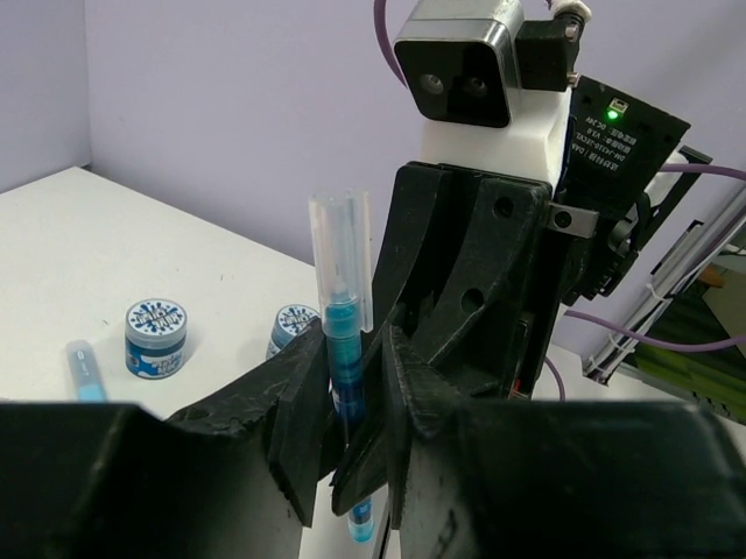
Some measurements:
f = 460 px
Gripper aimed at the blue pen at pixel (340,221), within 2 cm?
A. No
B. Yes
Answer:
A
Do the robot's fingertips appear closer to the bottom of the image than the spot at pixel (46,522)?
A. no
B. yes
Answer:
A
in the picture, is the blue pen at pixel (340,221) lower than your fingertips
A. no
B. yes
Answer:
A
